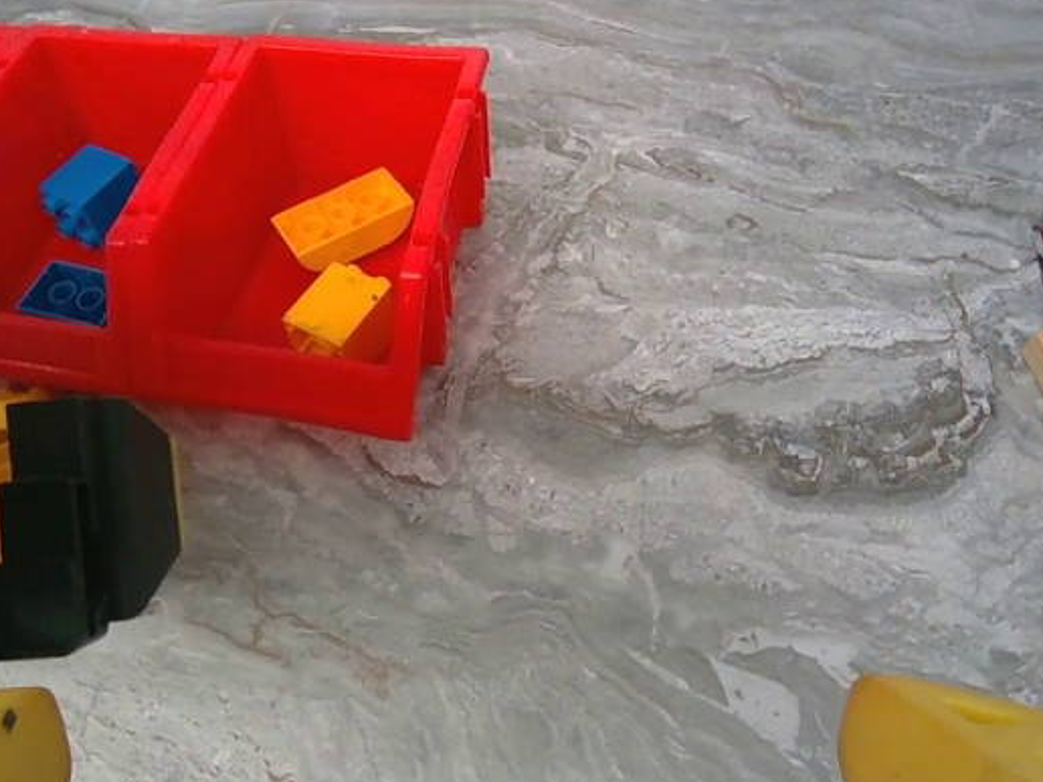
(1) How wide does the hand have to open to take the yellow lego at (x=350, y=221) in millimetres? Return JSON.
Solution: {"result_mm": 36}
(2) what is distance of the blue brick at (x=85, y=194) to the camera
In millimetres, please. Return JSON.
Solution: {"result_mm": 392}
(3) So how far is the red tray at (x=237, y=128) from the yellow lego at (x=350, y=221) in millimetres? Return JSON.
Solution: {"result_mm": 66}
